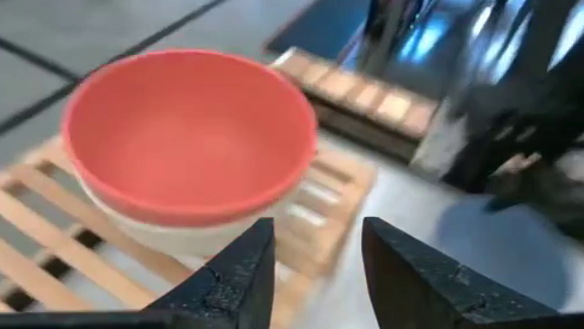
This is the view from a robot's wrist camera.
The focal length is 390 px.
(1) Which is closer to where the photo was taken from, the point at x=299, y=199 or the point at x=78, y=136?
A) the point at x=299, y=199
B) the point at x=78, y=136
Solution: B
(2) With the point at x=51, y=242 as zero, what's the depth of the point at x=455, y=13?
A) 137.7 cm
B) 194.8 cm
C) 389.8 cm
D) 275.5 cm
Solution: D
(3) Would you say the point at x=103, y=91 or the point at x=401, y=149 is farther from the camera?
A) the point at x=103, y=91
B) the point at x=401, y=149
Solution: B
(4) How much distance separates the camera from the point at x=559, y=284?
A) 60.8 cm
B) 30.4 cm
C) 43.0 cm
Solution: C
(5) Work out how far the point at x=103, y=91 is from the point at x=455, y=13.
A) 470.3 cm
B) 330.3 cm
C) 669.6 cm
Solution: B
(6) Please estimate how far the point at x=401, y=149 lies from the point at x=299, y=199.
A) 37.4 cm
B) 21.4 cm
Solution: A
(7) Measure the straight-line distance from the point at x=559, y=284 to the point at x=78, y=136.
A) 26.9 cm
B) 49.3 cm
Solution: B
